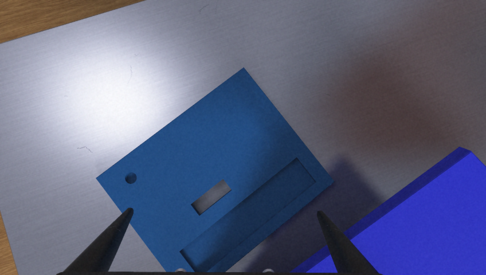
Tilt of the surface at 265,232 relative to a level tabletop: 0 degrees
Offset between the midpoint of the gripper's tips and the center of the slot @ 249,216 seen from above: 1.9 centimeters
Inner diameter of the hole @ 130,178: 0.8 centimeters
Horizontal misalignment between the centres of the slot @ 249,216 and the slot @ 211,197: 3.1 centimeters
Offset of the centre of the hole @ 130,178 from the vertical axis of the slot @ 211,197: 6.0 centimeters
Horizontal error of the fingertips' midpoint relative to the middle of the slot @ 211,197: 1.2 centimeters
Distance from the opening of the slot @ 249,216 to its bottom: 0.5 centimeters
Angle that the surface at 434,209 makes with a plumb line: 70 degrees
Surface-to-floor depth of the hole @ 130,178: 0.4 centimeters
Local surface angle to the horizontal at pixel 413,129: 0 degrees
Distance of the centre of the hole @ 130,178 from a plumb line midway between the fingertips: 7.2 centimeters
